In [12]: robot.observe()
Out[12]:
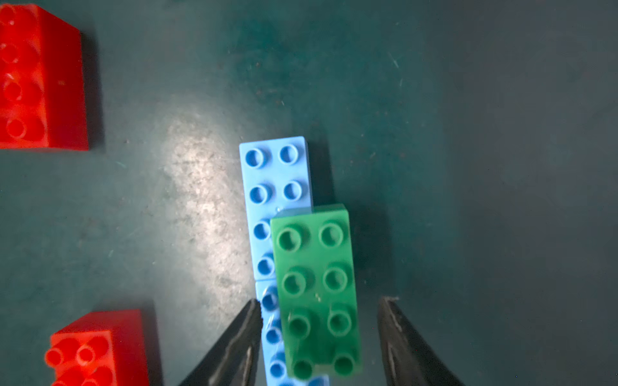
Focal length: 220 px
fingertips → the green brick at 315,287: 1.6 cm.
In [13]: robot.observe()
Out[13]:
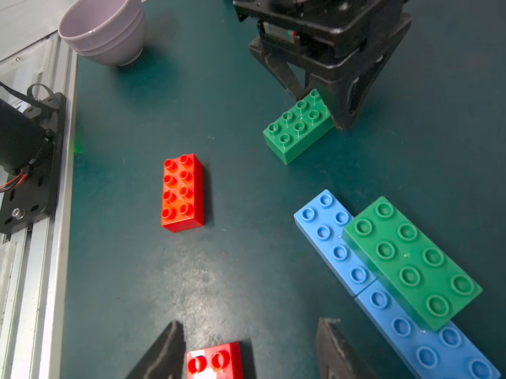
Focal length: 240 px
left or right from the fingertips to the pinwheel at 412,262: Right.
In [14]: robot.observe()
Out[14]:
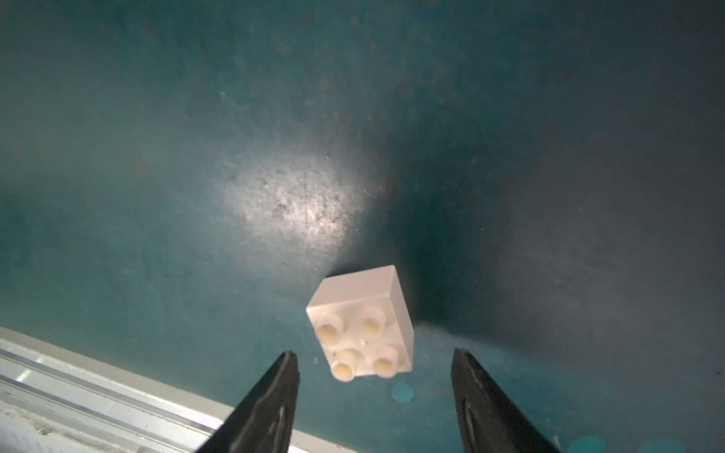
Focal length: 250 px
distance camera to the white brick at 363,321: 8.8 cm.
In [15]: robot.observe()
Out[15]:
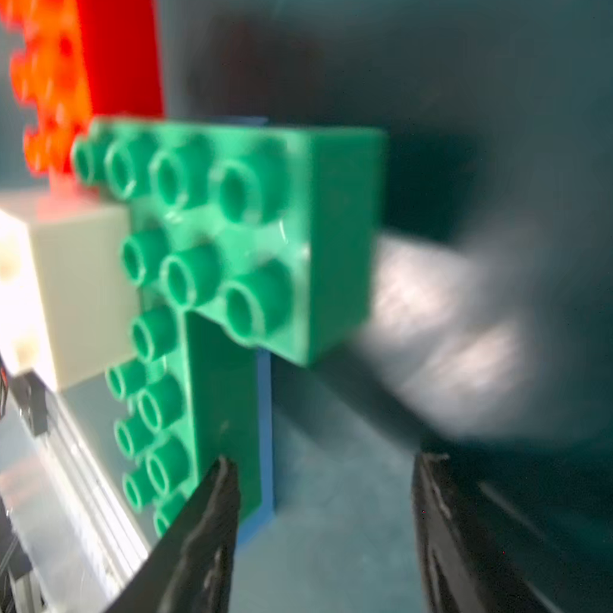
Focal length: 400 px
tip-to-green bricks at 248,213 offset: 1.0 cm to the left, then 6.6 cm up, then 0.4 cm back.
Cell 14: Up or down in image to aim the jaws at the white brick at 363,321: Up.
